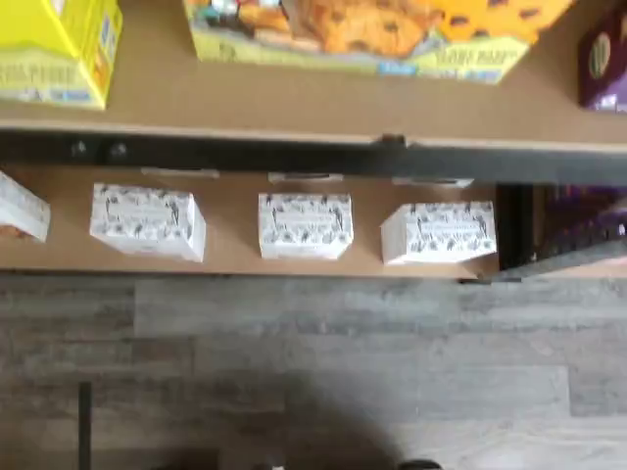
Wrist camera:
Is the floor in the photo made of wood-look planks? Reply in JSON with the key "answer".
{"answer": "yes"}
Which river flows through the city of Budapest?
The Danube
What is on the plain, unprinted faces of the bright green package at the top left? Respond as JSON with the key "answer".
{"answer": "The package at the top left is yellow, not bright green, and it has printing on it."}
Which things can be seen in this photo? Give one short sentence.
There are brown shelves with black edging, small white patterned boxes, colorful packages and a grey plank floor.
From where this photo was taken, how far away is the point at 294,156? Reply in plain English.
12.6 inches.
